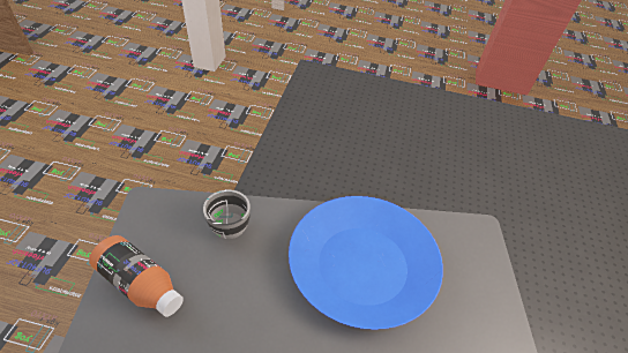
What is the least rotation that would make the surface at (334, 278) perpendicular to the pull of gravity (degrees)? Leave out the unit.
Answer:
0
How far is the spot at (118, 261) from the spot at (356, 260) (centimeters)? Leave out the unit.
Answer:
31.5
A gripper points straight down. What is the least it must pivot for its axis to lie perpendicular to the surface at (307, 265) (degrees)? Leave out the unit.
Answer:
30
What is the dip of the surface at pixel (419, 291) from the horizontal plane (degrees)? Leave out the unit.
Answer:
30
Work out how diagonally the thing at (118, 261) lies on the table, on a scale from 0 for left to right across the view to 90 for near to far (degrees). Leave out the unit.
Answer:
37
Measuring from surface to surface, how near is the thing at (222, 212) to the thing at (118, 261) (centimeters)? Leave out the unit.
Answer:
8.6
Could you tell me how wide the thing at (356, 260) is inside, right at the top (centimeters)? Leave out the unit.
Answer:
21.5
